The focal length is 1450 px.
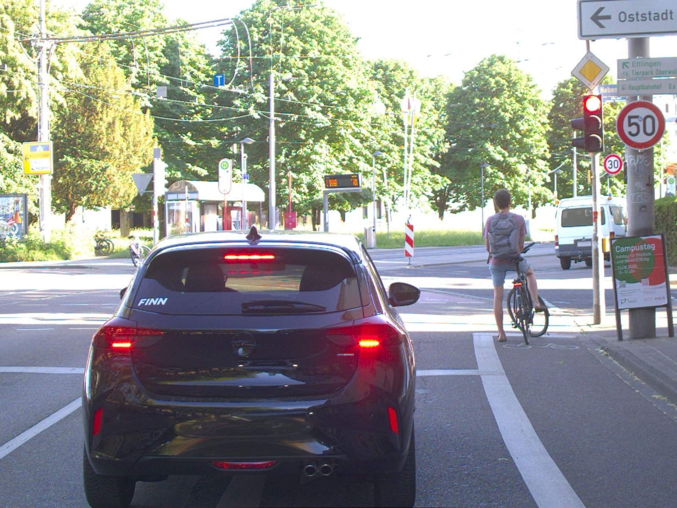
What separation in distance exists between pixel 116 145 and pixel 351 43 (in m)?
17.0

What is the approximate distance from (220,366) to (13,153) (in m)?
55.0

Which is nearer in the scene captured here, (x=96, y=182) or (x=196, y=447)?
(x=196, y=447)

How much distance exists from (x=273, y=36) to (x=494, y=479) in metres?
67.0

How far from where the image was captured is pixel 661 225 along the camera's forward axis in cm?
3815

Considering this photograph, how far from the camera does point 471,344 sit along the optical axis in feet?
57.2

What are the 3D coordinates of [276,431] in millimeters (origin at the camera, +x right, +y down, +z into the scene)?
(-298, 840, 6915)

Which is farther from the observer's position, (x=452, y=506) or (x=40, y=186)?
(x=40, y=186)

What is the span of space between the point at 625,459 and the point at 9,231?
162 ft

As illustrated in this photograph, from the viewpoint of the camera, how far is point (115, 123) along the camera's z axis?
62.3 metres

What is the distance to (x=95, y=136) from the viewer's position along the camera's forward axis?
6371 cm

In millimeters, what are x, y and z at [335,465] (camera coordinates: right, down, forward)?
(-16, 1005, 6943)

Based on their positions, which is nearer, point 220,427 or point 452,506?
point 220,427

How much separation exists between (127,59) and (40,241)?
1289cm

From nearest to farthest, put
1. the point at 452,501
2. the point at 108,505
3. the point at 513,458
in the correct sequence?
the point at 108,505, the point at 452,501, the point at 513,458

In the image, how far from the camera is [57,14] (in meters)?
55.8

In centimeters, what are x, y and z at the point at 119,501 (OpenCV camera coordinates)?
(-110, 124, 733)

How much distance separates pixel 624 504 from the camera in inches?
309

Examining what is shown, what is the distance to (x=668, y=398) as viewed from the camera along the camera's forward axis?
12313 millimetres

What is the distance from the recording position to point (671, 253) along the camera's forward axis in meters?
38.0

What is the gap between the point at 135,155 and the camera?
208 feet

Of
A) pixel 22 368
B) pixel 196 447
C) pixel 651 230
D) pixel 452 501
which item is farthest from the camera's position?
pixel 651 230

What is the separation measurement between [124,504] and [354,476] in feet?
3.90
